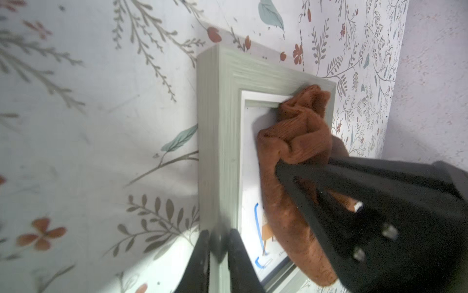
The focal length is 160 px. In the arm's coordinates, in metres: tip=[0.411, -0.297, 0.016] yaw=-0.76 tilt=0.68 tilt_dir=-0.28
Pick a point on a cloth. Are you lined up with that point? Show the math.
Cloth: at (298, 141)
Spot straight below the gripper: (206, 220)
Gap right in the picture ≈ 0.054 m
Gap up in the picture ≈ 0.049 m
Picture right, in the arm's axes = (cos(yaw), sin(yaw)) = (cos(-0.76), sin(-0.76)) = (0.725, -0.689)
Picture up, in the arm's axes = (-sin(yaw), cos(yaw)) = (0.689, 0.725)
Move = gap right × picture right + gap up × picture up = 0.054 × (0.725, -0.689) + 0.049 × (0.689, 0.725) = (0.073, -0.002) m
New position = tip + move = (0.411, -0.297) + (0.073, -0.002) = (0.484, -0.299) m
Length of the move = √(0.073² + (-0.002)²) = 0.073 m
Lined up (within 0.02 m)? 0.073 ≥ 0.02, so no
